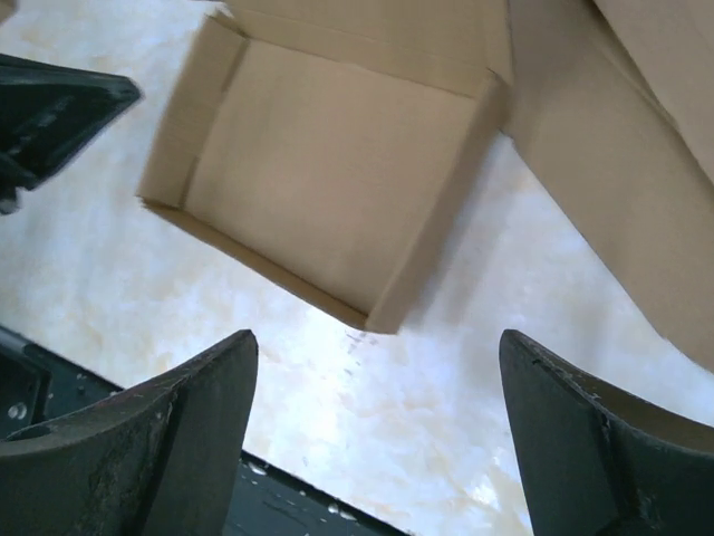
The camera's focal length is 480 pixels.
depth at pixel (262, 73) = 0.33 meters
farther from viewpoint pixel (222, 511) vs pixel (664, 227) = Pixel (664, 227)
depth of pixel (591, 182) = 0.22 meters
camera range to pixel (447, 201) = 0.24 meters
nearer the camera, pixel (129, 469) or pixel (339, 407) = Pixel (129, 469)
